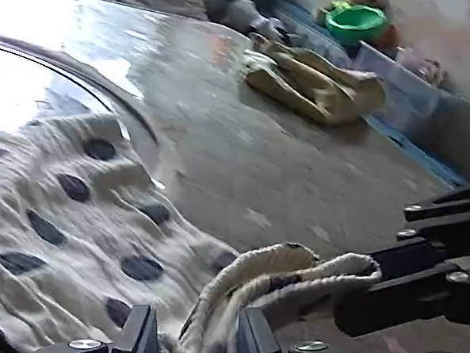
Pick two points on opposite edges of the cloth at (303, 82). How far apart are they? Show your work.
True size: about 19.3 cm
Opposite edges: (244, 59), (375, 110)
Size in pixels = sqrt((375 - 244)^2 + (110 - 59)^2) = 141 px
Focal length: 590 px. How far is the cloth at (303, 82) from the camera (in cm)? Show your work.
Distance from the camera = focal length * true size / size in pixels = 590 * 19.3 / 141 = 80.8 cm
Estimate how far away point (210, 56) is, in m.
0.78
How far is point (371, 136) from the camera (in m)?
0.78
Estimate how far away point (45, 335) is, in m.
0.18
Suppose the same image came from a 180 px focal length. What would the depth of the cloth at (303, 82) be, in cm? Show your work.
Distance from the camera = focal length * true size / size in pixels = 180 * 19.3 / 141 = 24.6 cm
